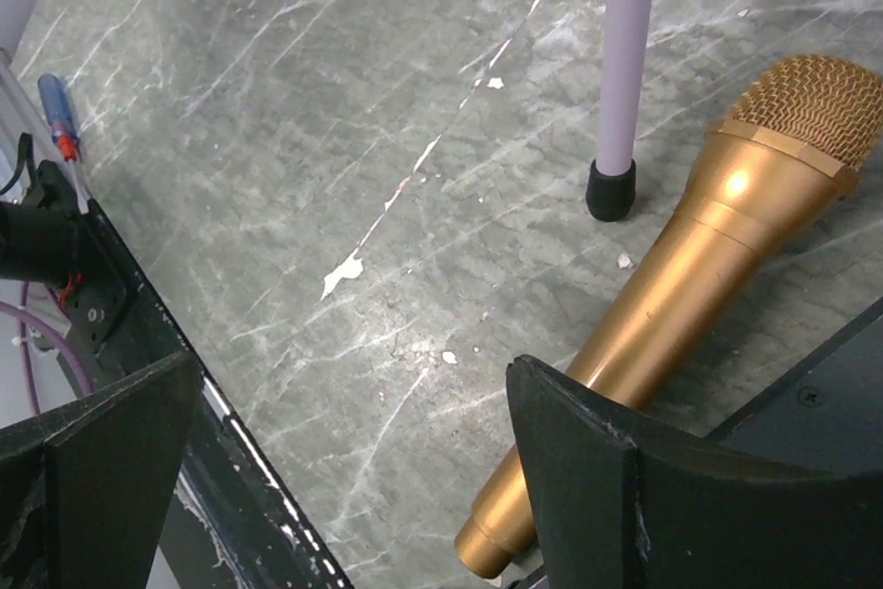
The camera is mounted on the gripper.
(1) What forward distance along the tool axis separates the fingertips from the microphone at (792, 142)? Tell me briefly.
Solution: Roughly 0.065 meters ahead of the tips.
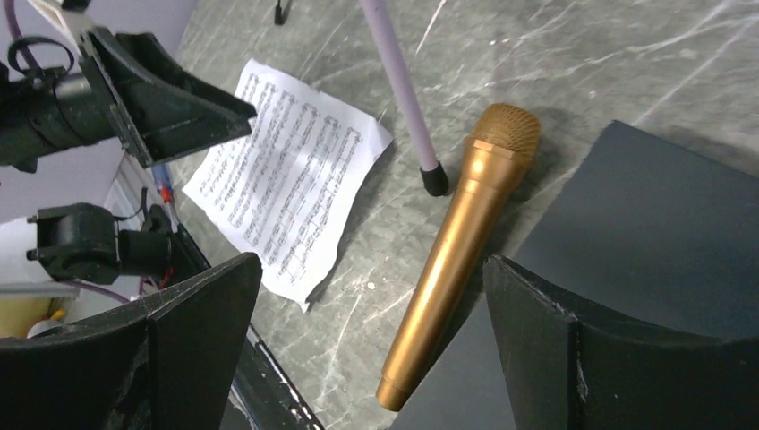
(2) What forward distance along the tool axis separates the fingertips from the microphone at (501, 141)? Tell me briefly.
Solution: Roughly 0.113 meters ahead of the tips.
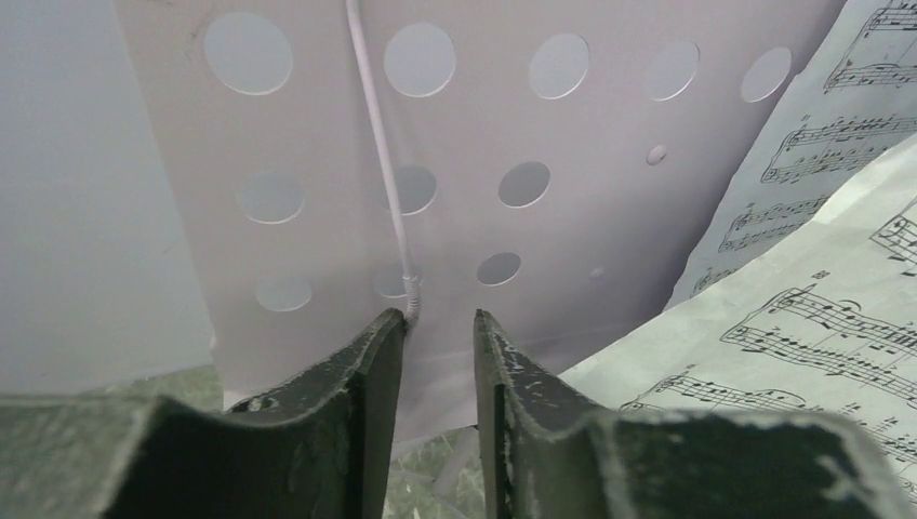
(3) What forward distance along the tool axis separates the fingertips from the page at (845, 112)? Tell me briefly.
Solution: Roughly 0.088 meters ahead of the tips.
